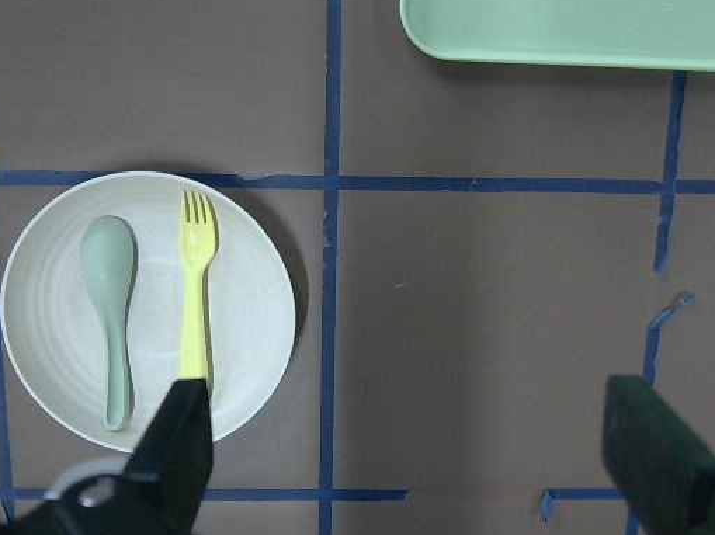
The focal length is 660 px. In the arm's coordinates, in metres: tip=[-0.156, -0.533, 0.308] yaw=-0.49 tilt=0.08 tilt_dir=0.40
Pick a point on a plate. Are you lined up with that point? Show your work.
Plate: pixel (48, 318)
Spot straight below the gripper: (362, 226)
Error right in the picture ≈ -0.223 m
Error up in the picture ≈ -0.061 m
Picture right, in the arm's axes = (cos(yaw), sin(yaw)) = (cos(-0.49), sin(-0.49)) = (0.882, -0.471)
Picture up, in the arm's axes = (-sin(yaw), cos(yaw)) = (0.471, 0.882)
Move = error right × picture right + error up × picture up = -0.223 × (0.882, -0.471) + (-0.061) × (0.471, 0.882) = (-0.225, 0.051) m
New position = tip + move = (-0.156, -0.533) + (-0.225, 0.051) = (-0.381, -0.482) m
Length of the move = √((-0.225)² + 0.051²) = 0.231 m
Lined up (within 0.02 m)? 0.231 ≥ 0.02, so no
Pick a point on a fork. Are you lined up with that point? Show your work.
Fork: pixel (198, 240)
Spot straight below the gripper: (362, 226)
Error right in the picture ≈ -0.114 m
Error up in the picture ≈ -0.007 m
Picture right, in the arm's axes = (cos(yaw), sin(yaw)) = (cos(-0.49), sin(-0.49)) = (0.882, -0.471)
Picture up, in the arm's axes = (-sin(yaw), cos(yaw)) = (0.471, 0.882)
Move = error right × picture right + error up × picture up = -0.114 × (0.882, -0.471) + (-0.007) × (0.471, 0.882) = (-0.104, 0.048) m
New position = tip + move = (-0.156, -0.533) + (-0.104, 0.048) = (-0.260, -0.485) m
Length of the move = √((-0.104)² + 0.048²) = 0.115 m
Lined up (within 0.02 m)? 0.115 ≥ 0.02, so no
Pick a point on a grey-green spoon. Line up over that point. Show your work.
Grey-green spoon: pixel (108, 243)
Spot straight below the gripper: (362, 226)
Error right in the picture ≈ -0.176 m
Error up in the picture ≈ -0.008 m
Picture right, in the arm's axes = (cos(yaw), sin(yaw)) = (cos(-0.49), sin(-0.49)) = (0.882, -0.471)
Picture up, in the arm's axes = (-sin(yaw), cos(yaw)) = (0.471, 0.882)
Move = error right × picture right + error up × picture up = -0.176 × (0.882, -0.471) + (-0.008) × (0.471, 0.882) = (-0.159, 0.076) m
New position = tip + move = (-0.156, -0.533) + (-0.159, 0.076) = (-0.315, -0.457) m
Length of the move = √((-0.159)² + 0.076²) = 0.176 m
Lined up before moving (within 0.02 m)? 0.176 ≥ 0.02, so no
